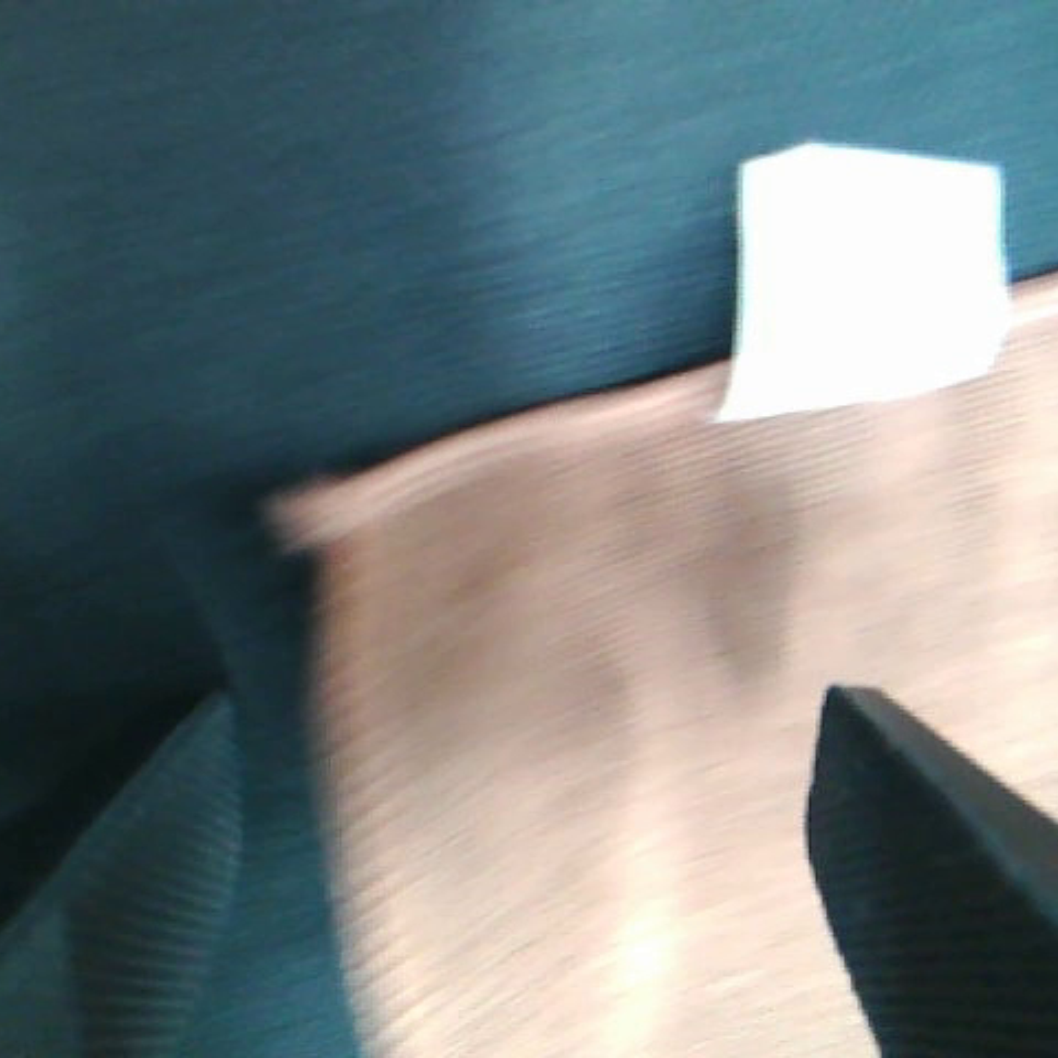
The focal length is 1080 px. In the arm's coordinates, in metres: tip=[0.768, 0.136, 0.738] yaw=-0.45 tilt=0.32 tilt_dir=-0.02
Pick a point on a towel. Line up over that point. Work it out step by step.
Towel: at (706, 598)
Where the gripper would land: (499, 729)
Gap right in the picture ~ 0.027 m
Gap up in the picture ~ 0.014 m
Picture right, in the arm's axes = (cos(yaw), sin(yaw)) = (cos(-0.45), sin(-0.45)) = (0.900, -0.435)
Picture up, in the arm's axes = (-sin(yaw), cos(yaw)) = (0.435, 0.900)
Move = gap right * picture right + gap up * picture up = 0.027 * (0.900, -0.435) + 0.014 * (0.435, 0.900) = (0.030, 0.001) m
Goal = tip + move = (0.768, 0.136) + (0.030, 0.001) = (0.798, 0.137) m
Distance to move = sqrt(0.030**2 + 0.001**2) = 0.030 m
Lined up before moving (within 0.02 m)? 0.030 >= 0.02, so no
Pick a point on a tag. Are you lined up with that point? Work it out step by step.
Tag: at (862, 278)
Where the gripper would land: (499, 729)
Gap right in the picture ~ 0.045 m
Gap up in the picture ~ 0.053 m
Picture right, in the arm's axes = (cos(yaw), sin(yaw)) = (cos(-0.45), sin(-0.45)) = (0.900, -0.435)
Picture up, in the arm's axes = (-sin(yaw), cos(yaw)) = (0.435, 0.900)
Move = gap right * picture right + gap up * picture up = 0.045 * (0.900, -0.435) + 0.053 * (0.435, 0.900) = (0.064, 0.028) m
Goal = tip + move = (0.768, 0.136) + (0.064, 0.028) = (0.832, 0.164) m
Distance to move = sqrt(0.064**2 + 0.028**2) = 0.070 m
Lined up (within 0.02 m)? 0.070 >= 0.02, so no
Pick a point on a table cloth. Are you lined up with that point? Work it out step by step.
Table cloth: at (265, 219)
Where the gripper would land: (499, 729)
Gap right in the picture ~ -0.025 m
Gap up in the picture ~ 0.058 m
Picture right, in the arm's axes = (cos(yaw), sin(yaw)) = (cos(-0.45), sin(-0.45)) = (0.900, -0.435)
Picture up, in the arm's axes = (-sin(yaw), cos(yaw)) = (0.435, 0.900)
Move = gap right * picture right + gap up * picture up = -0.025 * (0.900, -0.435) + 0.058 * (0.435, 0.900) = (0.003, 0.063) m
Goal = tip + move = (0.768, 0.136) + (0.003, 0.063) = (0.771, 0.199) m
Distance to move = sqrt(0.003**2 + 0.063**2) = 0.063 m
Lined up (within 0.02 m)? 0.063 >= 0.02, so no
